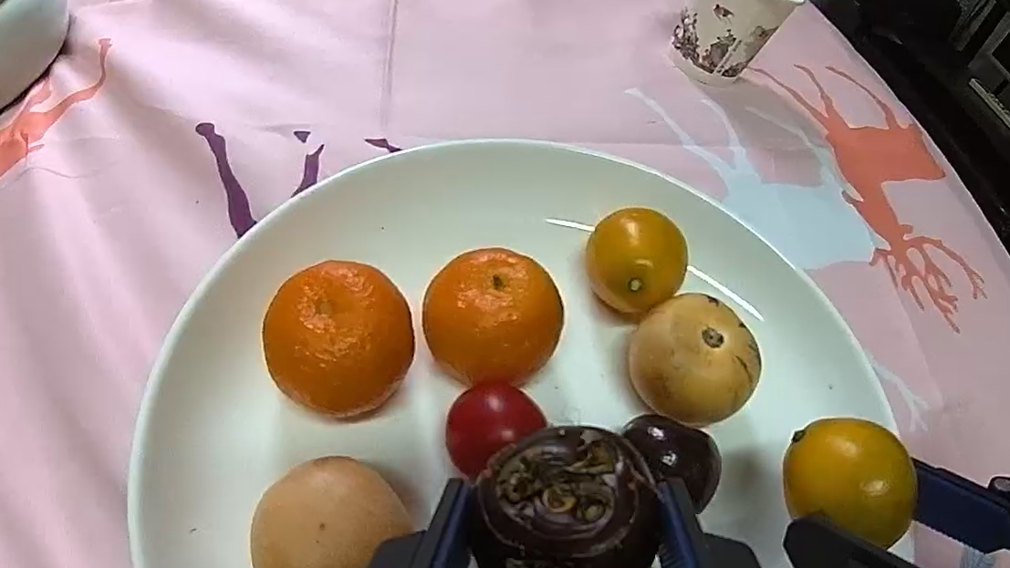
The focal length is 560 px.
the red cherry tomato camera depth ... 16 cm
farther one between the yellow fruit @ <636, 258> and the peach-coloured fruit @ <324, 531> ... The yellow fruit
the yellow fruit @ <636, 258> - width ... 4 cm
the dark purple-brown bulb-like fruit @ <562, 555> or the pale striped fruit @ <695, 357> in front ... The dark purple-brown bulb-like fruit
the pale striped fruit @ <695, 357>_width ... 4 cm
